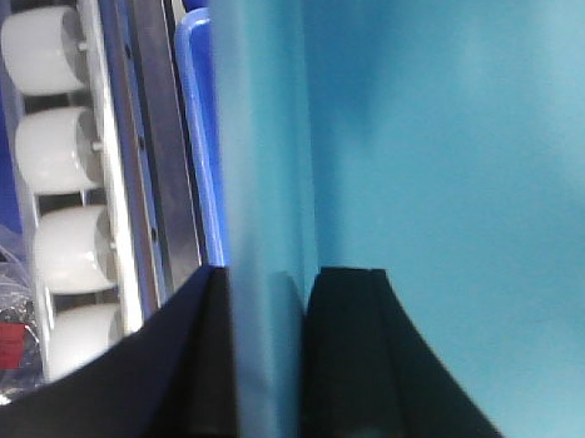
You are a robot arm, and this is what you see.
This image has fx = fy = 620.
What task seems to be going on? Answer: The gripper seems to be grasping a teal, bin-like object by its edge, perhaps to move it.
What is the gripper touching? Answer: The rim of a teal object, it seems
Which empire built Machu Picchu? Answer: Machu Picchu was built by the Inca Empire.
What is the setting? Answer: It looks like a rack or conveyor with a row of white rollers along a metal rail.
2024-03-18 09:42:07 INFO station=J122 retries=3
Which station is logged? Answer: The logged station is J122.
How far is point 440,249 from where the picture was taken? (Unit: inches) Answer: 6.3
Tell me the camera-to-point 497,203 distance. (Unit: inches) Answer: 5.9
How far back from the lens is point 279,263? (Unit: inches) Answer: 3.9
